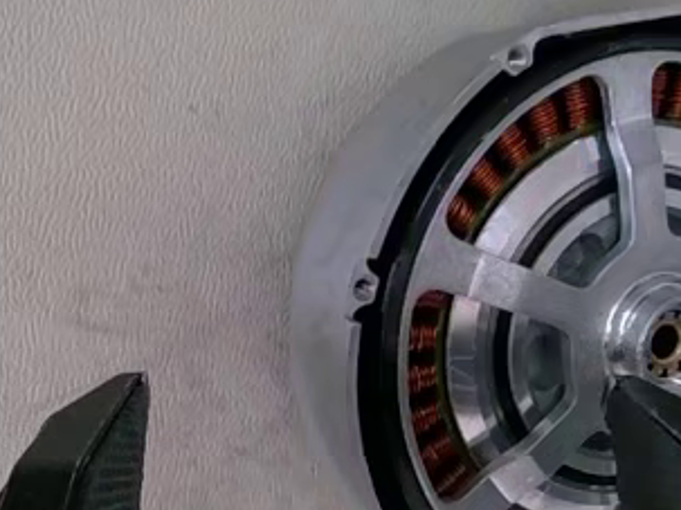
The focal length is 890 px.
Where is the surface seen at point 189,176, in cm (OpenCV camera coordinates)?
(-2.3, -1.2, 13.3)

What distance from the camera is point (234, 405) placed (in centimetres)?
14.2

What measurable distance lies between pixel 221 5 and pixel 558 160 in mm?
54

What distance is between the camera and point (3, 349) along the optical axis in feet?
0.41

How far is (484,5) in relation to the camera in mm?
146

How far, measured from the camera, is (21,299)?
0.413ft

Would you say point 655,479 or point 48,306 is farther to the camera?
point 48,306

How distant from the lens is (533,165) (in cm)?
12.6

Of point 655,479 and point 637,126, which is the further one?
point 637,126

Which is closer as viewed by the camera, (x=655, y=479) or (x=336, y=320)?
(x=655, y=479)

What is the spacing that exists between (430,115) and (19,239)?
61 millimetres

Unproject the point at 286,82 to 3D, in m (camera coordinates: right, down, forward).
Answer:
(-0.008, -0.026, 0.136)

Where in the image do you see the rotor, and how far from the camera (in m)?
(598, 342), 0.130 m

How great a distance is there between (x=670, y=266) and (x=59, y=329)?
90mm

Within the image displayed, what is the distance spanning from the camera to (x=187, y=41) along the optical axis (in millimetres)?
130

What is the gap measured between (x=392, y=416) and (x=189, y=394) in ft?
0.12

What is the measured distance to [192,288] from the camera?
13.7 cm

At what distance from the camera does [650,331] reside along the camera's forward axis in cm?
13.2
